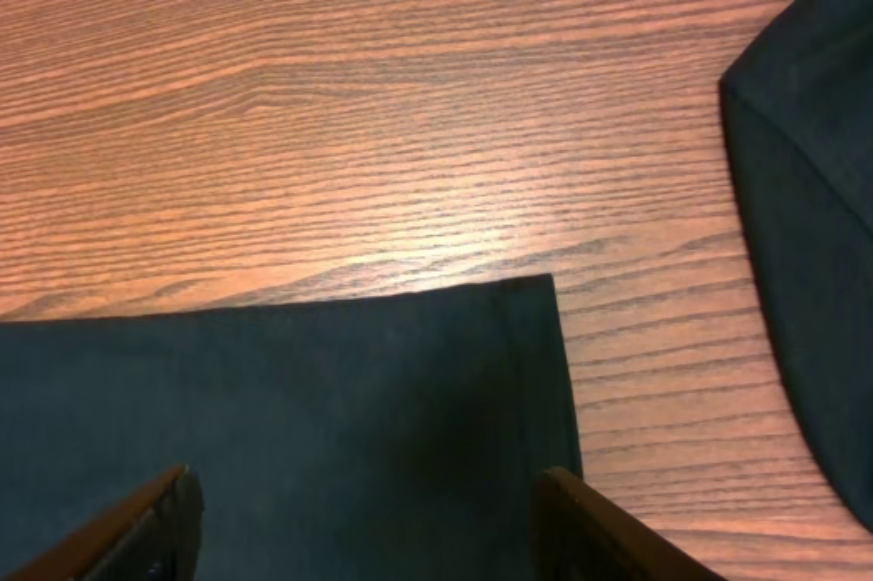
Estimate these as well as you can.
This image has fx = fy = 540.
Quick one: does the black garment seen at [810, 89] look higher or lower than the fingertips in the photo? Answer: higher
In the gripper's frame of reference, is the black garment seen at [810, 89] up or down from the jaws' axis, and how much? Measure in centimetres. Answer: up 5.8 centimetres
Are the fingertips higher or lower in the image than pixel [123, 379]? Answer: lower
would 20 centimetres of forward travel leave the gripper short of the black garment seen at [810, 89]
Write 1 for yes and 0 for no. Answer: 0
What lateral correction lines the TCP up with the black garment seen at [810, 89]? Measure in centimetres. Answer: right 17.4 centimetres
